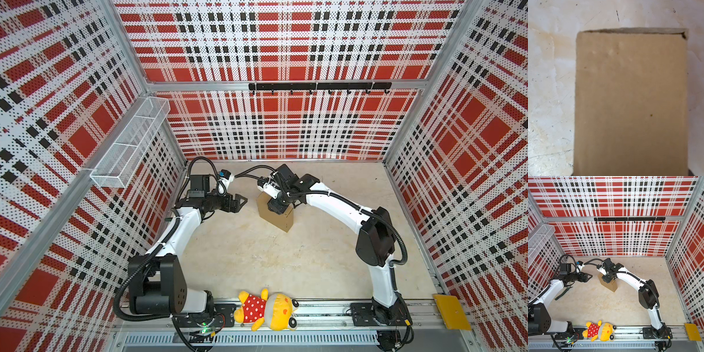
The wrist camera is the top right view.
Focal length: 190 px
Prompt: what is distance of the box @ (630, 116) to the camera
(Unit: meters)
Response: Approximately 0.082m

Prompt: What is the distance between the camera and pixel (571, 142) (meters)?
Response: Approximately 0.240m

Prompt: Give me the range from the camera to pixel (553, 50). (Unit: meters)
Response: Approximately 0.243m

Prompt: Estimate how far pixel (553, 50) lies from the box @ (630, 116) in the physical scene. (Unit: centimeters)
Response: Approximately 19.1cm

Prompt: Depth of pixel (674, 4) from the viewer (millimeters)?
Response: Approximately 237mm

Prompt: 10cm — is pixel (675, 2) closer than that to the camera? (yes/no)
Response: No

